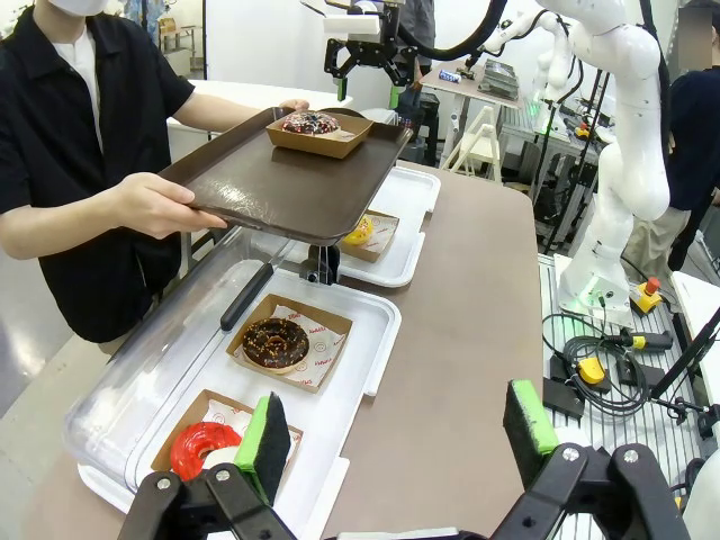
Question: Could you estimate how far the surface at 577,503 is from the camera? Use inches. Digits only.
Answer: 3.9

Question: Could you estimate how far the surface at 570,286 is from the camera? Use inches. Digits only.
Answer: 37.8

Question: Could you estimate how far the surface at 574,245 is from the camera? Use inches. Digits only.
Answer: 92.4

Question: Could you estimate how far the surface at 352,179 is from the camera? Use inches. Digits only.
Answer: 22.5

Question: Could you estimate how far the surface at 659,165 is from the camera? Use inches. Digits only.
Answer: 25.7

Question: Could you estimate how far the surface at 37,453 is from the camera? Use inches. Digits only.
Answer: 43.7

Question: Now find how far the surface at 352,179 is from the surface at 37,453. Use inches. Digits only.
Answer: 62.1

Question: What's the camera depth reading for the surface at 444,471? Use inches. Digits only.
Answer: 18.4

